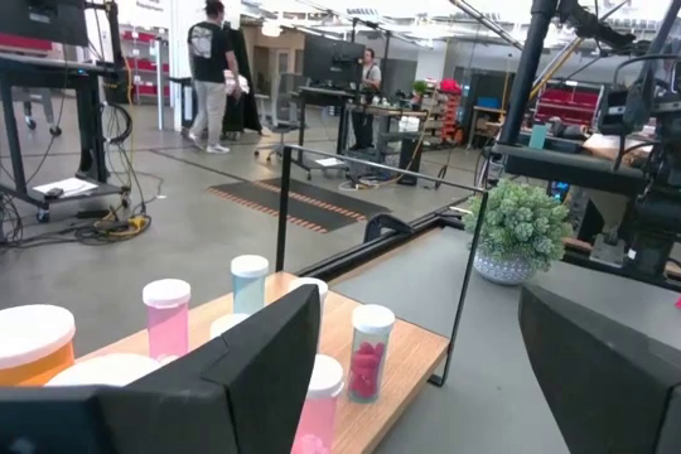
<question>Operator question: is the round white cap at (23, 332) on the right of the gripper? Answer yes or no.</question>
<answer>No.</answer>
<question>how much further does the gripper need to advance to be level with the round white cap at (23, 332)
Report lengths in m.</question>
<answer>0.080 meters.</answer>
